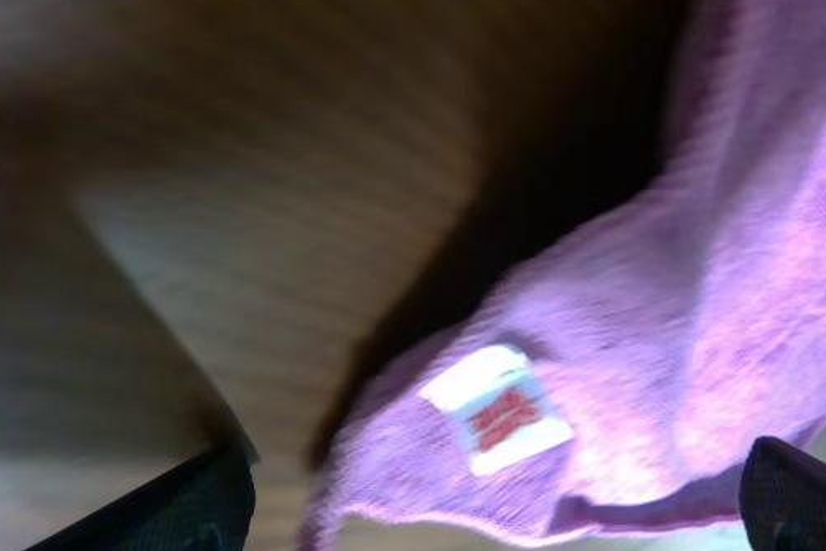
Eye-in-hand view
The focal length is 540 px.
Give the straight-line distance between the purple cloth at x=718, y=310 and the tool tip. Around 8.5 centimeters to the purple cloth at x=718, y=310.
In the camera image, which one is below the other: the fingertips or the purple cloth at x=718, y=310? The fingertips appear below the purple cloth at x=718, y=310 in the camera image.
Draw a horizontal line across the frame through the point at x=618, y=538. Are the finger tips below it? No.
